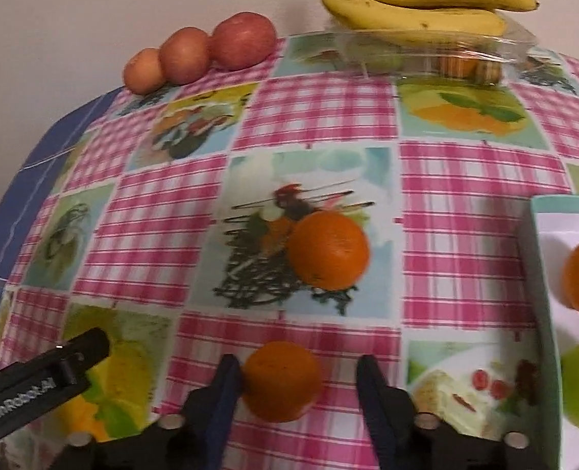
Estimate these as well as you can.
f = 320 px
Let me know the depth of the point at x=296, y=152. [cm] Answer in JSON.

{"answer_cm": 22.0}

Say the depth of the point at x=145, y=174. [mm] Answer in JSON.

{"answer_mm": 264}

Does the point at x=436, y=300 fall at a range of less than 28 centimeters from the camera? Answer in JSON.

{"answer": true}

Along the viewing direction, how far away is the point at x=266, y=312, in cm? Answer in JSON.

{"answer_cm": 16.3}

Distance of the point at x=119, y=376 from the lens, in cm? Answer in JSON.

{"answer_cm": 16.3}

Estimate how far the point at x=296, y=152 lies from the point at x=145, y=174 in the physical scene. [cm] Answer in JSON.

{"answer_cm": 14.3}

